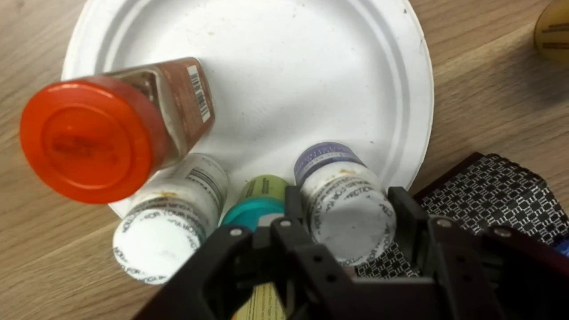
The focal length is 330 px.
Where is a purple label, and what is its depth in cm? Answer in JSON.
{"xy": [326, 162], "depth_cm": 17.2}
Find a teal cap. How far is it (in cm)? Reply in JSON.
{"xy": [253, 209], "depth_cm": 16.8}
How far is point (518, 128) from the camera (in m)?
0.22
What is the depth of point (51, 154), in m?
0.11
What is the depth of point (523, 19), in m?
0.20
